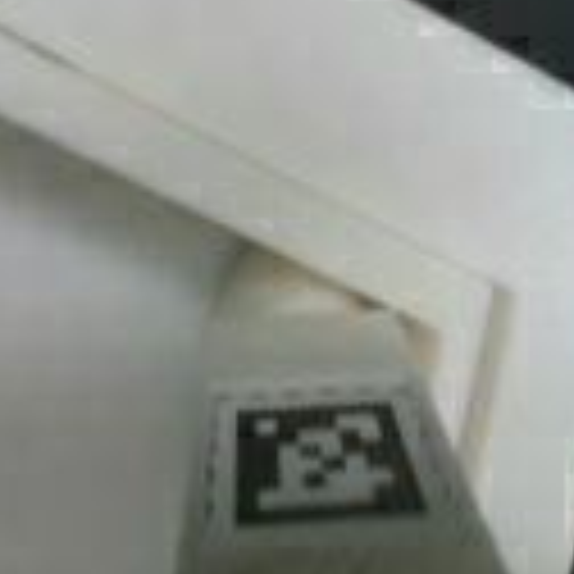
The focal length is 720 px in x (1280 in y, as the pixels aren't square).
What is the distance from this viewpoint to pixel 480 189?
0.115 metres

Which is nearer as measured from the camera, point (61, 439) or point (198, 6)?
point (198, 6)

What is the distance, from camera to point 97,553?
0.483 feet

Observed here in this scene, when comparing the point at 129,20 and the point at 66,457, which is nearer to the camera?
the point at 129,20

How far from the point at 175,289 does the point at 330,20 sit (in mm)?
49

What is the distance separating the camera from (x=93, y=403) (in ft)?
0.467

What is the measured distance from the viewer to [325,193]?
11.3 centimetres

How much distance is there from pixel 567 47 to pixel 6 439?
118 mm

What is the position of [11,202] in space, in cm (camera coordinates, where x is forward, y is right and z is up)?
(13.5, -5.2, 0.9)

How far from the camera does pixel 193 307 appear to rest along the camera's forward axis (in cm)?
14.1

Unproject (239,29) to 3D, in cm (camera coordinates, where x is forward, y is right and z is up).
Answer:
(10.7, -0.7, 2.2)

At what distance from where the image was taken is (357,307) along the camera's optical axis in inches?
4.67

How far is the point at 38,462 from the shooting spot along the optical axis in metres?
0.143

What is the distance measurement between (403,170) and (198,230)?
0.044 metres

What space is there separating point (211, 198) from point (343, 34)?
2.5cm

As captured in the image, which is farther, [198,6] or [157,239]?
[157,239]

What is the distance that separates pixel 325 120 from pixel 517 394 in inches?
1.66

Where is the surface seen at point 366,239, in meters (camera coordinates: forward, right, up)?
(0.115, 0.013, 0.004)

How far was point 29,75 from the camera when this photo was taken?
105 millimetres

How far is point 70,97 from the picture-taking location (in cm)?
10.7
